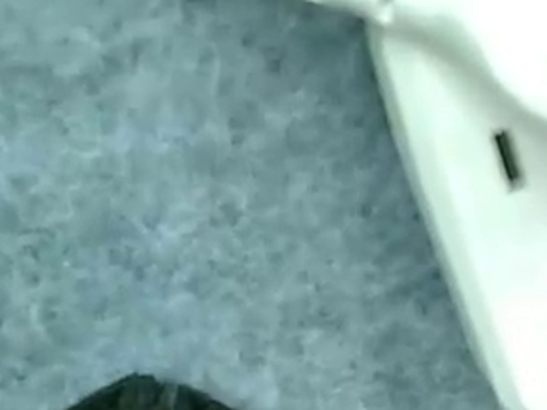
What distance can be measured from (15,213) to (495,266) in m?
0.061

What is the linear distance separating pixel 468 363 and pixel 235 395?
33 mm

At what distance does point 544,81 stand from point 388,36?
0.74 inches

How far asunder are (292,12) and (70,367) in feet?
0.190

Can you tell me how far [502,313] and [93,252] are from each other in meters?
0.053

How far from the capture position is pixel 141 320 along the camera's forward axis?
0.117m

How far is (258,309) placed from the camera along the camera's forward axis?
0.117m

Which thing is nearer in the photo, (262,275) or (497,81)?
(497,81)

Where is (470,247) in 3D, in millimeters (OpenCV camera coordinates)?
(21, 5, 94)

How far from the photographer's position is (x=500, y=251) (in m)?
0.094

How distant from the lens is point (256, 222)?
112mm

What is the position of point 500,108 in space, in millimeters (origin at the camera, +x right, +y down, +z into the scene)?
(23, -10, 90)

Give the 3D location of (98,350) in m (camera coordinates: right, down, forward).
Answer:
(-0.025, 0.021, 0.118)

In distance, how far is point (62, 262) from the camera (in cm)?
11.3

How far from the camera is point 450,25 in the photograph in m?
0.081

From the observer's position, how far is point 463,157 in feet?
0.301

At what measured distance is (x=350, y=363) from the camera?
120 millimetres

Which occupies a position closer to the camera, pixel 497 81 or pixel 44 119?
pixel 497 81

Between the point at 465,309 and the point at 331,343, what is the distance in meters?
0.024

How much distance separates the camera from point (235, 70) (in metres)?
0.105
